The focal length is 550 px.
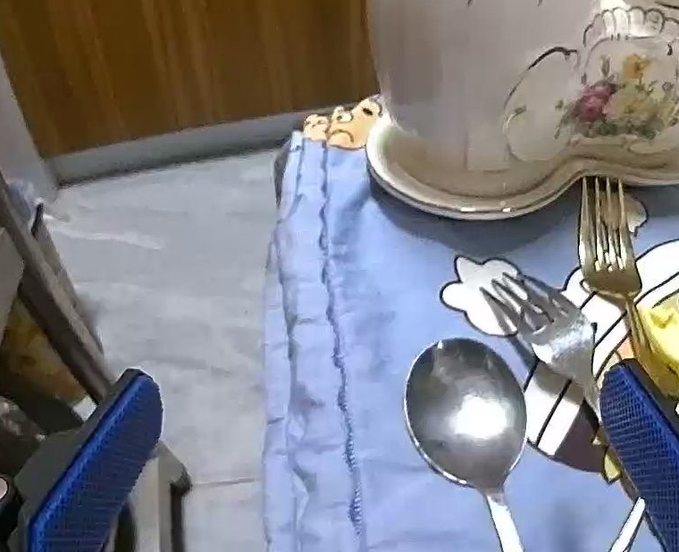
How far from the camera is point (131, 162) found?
1.162 meters

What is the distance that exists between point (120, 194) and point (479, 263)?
1080 millimetres

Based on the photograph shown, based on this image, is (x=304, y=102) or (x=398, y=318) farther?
(x=304, y=102)

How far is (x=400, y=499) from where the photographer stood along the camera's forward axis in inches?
6.27

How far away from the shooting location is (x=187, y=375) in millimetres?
816

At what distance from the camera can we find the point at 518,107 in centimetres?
18.6

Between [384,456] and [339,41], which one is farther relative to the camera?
[339,41]

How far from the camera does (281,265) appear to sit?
0.232 metres

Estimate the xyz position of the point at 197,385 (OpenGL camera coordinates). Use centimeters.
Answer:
(-21.5, -16.7, -80.5)

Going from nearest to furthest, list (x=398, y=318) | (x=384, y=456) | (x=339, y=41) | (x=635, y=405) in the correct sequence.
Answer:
(x=635, y=405)
(x=384, y=456)
(x=398, y=318)
(x=339, y=41)

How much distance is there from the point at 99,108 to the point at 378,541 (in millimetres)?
1120

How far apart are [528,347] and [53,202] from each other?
122.9cm

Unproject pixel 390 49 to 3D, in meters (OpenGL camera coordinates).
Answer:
(0.019, 0.085, -0.194)

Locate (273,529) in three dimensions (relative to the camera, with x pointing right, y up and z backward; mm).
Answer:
(-22, -80, -159)

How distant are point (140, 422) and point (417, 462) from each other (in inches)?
3.75

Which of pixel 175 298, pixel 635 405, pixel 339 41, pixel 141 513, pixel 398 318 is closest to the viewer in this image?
pixel 635 405

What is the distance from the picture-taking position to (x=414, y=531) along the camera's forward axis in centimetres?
15.2

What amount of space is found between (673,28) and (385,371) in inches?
7.02

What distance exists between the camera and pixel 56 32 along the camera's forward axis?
0.904 meters

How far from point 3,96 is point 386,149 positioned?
1.021 metres

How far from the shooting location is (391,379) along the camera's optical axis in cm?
19.1

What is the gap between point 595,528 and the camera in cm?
14.5

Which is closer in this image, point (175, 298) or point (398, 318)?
point (398, 318)
